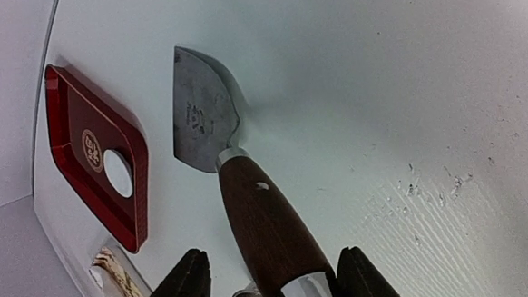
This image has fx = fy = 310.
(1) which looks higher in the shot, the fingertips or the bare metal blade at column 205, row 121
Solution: the bare metal blade at column 205, row 121
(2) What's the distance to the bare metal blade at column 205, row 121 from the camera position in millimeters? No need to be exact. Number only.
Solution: 212
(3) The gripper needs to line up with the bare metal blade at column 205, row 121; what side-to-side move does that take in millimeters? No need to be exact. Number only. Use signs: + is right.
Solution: -51
